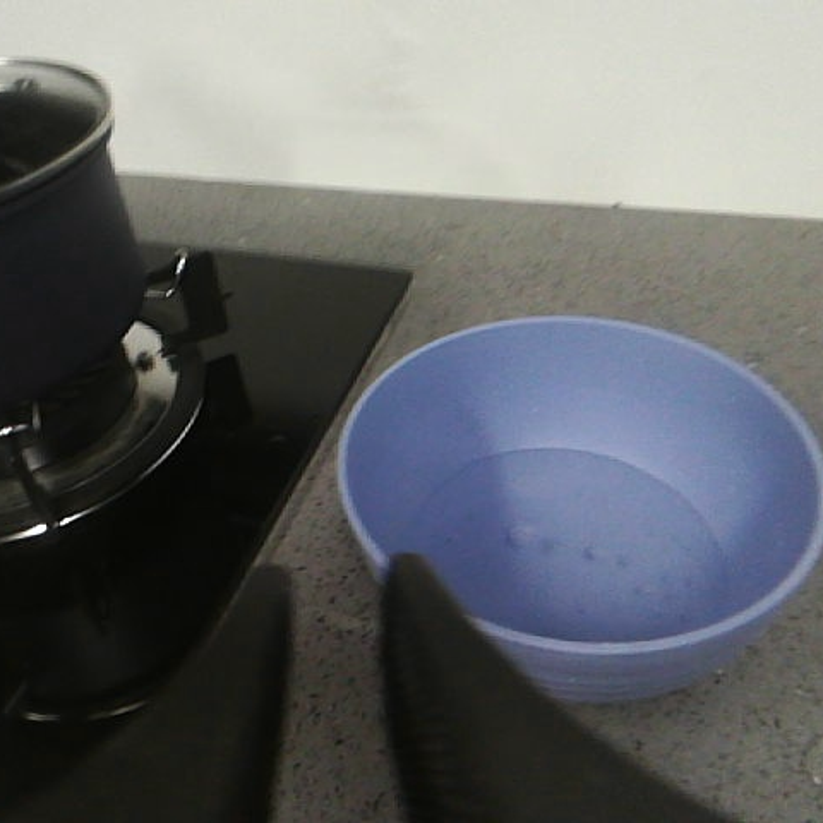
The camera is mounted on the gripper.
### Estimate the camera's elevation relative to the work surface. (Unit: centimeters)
approx. 26.5 cm

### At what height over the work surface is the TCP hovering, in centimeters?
approx. 16.6 cm

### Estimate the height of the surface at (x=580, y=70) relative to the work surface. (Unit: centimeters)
approx. 8.3 cm

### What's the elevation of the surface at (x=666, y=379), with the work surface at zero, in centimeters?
approx. 6.2 cm

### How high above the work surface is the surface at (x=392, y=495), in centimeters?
approx. 3.8 cm

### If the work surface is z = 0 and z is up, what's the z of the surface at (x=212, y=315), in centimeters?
approx. 2.9 cm

